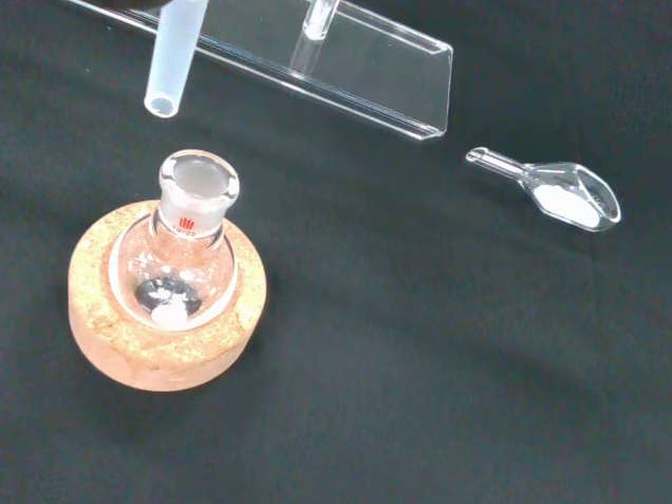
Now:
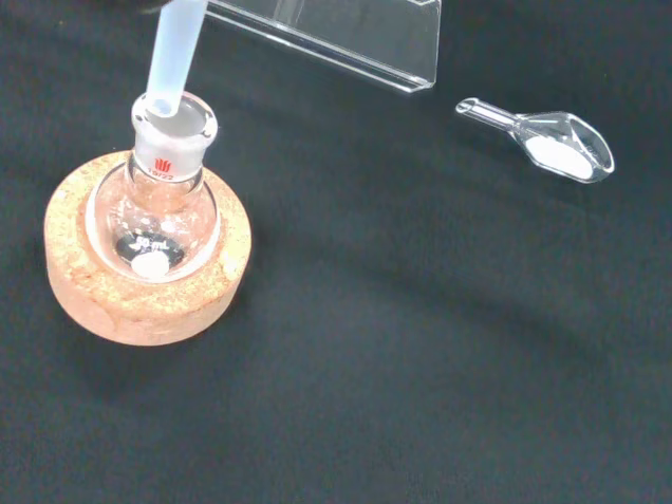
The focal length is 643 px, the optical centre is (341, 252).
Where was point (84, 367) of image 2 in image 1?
[101, 411]
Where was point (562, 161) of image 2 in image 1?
[569, 210]
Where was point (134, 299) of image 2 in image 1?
[153, 348]
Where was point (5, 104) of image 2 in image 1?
[33, 150]
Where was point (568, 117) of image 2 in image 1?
[576, 168]
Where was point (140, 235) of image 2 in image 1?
[160, 286]
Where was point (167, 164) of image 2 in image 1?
[190, 222]
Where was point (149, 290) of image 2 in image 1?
[167, 338]
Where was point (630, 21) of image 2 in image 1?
[637, 70]
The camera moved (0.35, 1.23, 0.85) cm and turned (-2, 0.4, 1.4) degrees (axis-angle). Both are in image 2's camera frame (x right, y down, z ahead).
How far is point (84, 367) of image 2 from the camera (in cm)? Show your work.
Match in image 1: (101, 411)
Lens distortion: small
Corrected for the turn = (101, 411) rotated by (2, -0.4, -1.4) degrees = (102, 394)
Parallax in y = 394 - 367 = 27 px
Pixels from centre = 394 - 252 = 142 px
Depth = (focal length * move down - pixels from centre * move ahead) / parallax = (643 * 1.23 - 142 * 0.85) / 27 = (790.89 - 120.7) / 27 = 670.19 / 27 = 24.8 cm
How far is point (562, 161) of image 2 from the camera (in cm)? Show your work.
Match in image 1: (569, 210)
Lens distortion: small
Corrected for the turn = (569, 210) rotated by (2, -0.4, -1.4) degrees = (563, 182)
Parallax in y = 182 - 161 = 21 px
Pixels from centre = 182 - 252 = -70 px
Depth = (focal length * move down - pixels from centre * move ahead) / parallax = (643 * 1.23 - (-70) * 0.85) / 21 = (790.89 - (-59.5)) / 21 = 850.39 / 21 = 40.5 cm
